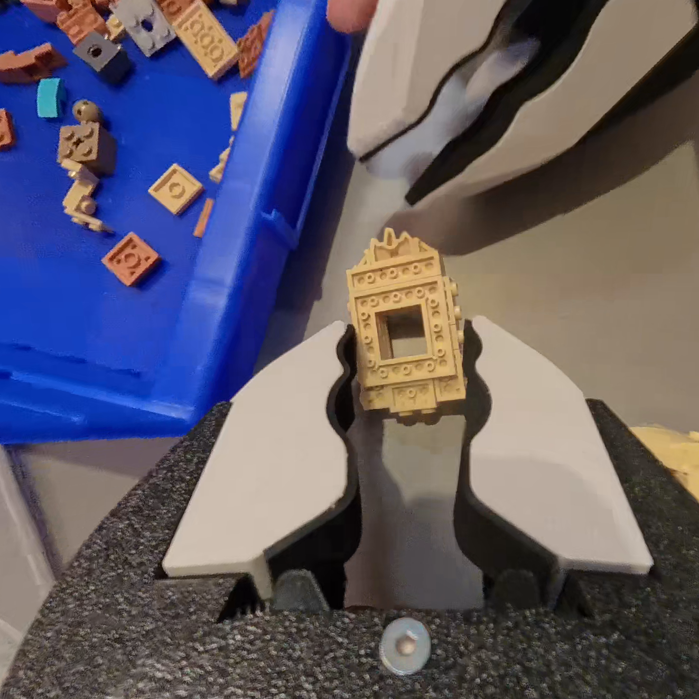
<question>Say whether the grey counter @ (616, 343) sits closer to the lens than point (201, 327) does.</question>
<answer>No</answer>
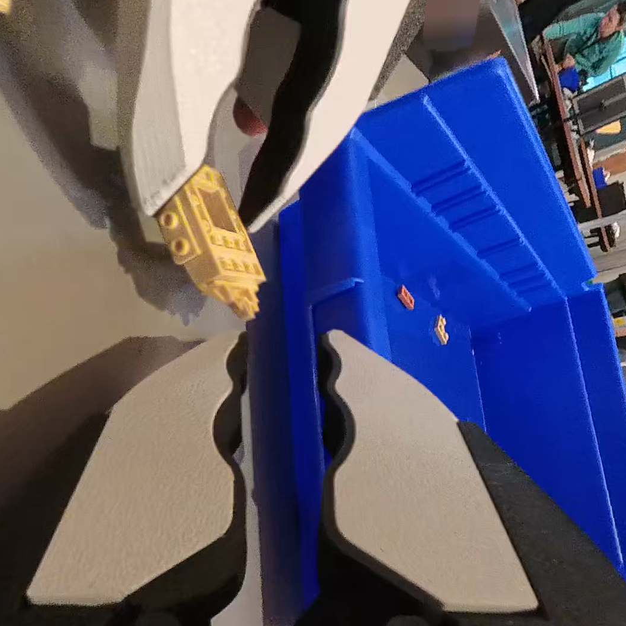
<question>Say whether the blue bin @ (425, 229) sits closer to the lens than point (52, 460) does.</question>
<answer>No</answer>
